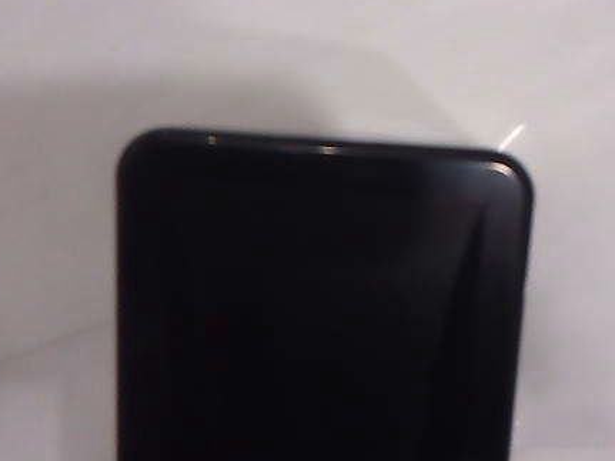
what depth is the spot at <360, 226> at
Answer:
That's 3.8 inches.
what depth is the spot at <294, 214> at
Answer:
That's 3.8 inches.
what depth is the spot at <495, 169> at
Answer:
That's 3.7 inches.
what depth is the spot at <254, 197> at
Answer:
That's 3.8 inches.
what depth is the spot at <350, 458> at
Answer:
That's 4.0 inches.
